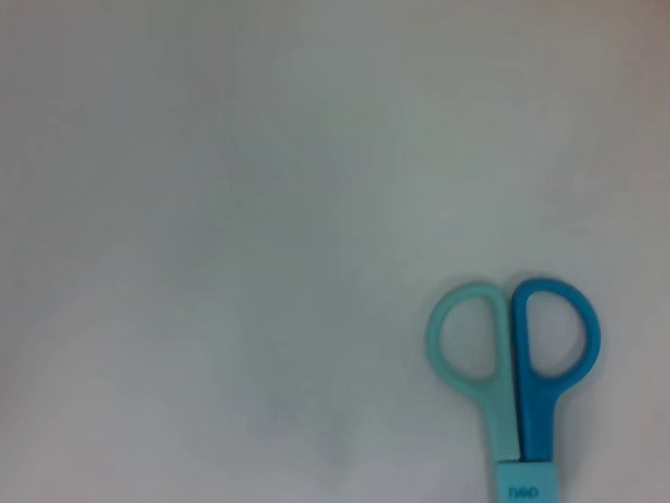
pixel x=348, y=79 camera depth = 25.2 centimetres.
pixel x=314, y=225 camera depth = 24.8 centimetres.
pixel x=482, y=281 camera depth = 23.8 centimetres.
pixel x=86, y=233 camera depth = 26.1 centimetres.
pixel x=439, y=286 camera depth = 24.0 centimetres.
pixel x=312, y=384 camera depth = 24.3 centimetres.
